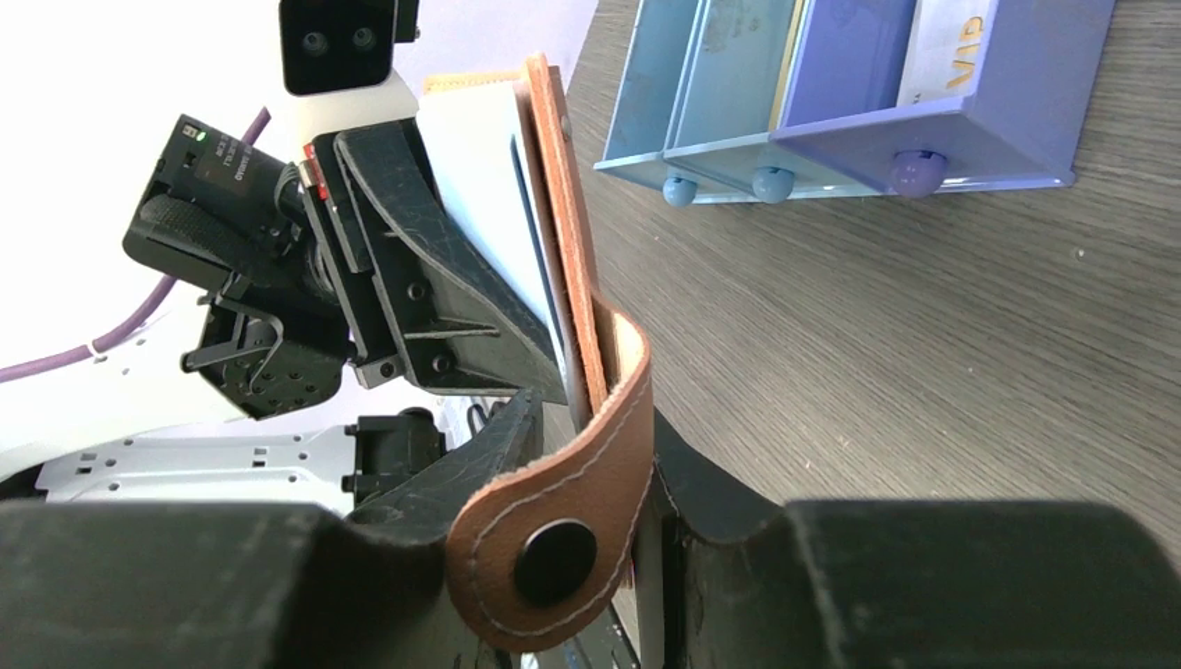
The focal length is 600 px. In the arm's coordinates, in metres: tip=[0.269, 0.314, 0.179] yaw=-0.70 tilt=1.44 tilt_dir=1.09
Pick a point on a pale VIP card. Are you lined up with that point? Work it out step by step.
Pale VIP card: pixel (949, 31)
Where the gripper would land if lowered vertically: (953, 477)
Gap right in the image: about 0.057 m
Gap up in the image: about 0.163 m
Image right, in the arm's axes = (cos(yaw), sin(yaw)) = (cos(-0.70), sin(-0.70)) = (0.765, -0.644)
Image up, in the arm's axes = (-sin(yaw), cos(yaw)) = (0.644, 0.765)
Move = gap right * image right + gap up * image up = 0.057 * (0.765, -0.644) + 0.163 * (0.644, 0.765) = (0.149, 0.088) m
New position = tip + move = (0.269, 0.314) + (0.149, 0.088) = (0.418, 0.402) m
Distance to move = sqrt(0.149^2 + 0.088^2) = 0.173 m
Lined up (within 0.02 m)? 0.173 >= 0.02, so no
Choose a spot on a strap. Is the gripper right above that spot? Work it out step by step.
Strap: pixel (584, 487)
Where the gripper would land if lowered vertically: (953, 477)
Gap right in the image: about 0.055 m (as if seen from straight overhead; perspective puts the point's pixel left of the landing spot)
Gap up in the image: about -0.032 m
Image right, in the arm's axes = (cos(yaw), sin(yaw)) = (cos(-0.70), sin(-0.70)) = (0.765, -0.644)
Image up, in the arm's axes = (-sin(yaw), cos(yaw)) = (0.644, 0.765)
Move = gap right * image right + gap up * image up = 0.055 * (0.765, -0.644) + (-0.032) * (0.644, 0.765) = (0.021, -0.060) m
New position = tip + move = (0.269, 0.314) + (0.021, -0.060) = (0.290, 0.254) m
Distance to move = sqrt(0.021^2 + (-0.060)^2) = 0.064 m
Lined up (within 0.02 m)? 0.064 >= 0.02, so no
